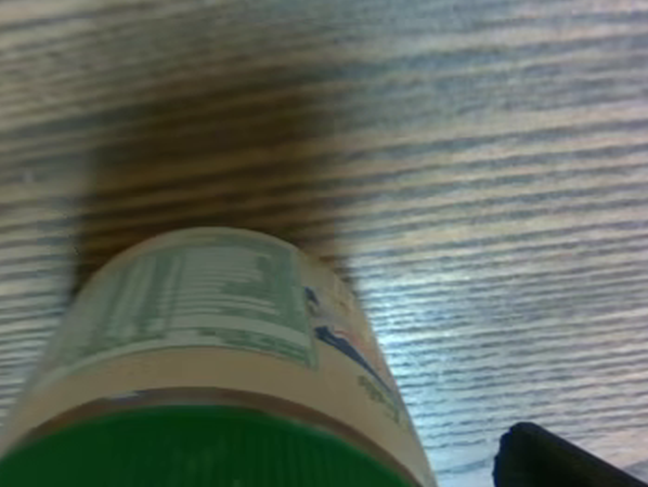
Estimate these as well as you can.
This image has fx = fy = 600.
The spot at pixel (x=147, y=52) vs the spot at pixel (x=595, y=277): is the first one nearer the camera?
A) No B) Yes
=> B)
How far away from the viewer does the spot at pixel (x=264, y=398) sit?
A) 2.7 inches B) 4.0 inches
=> A)
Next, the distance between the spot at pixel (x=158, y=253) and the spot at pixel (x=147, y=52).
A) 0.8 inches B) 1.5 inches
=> B)
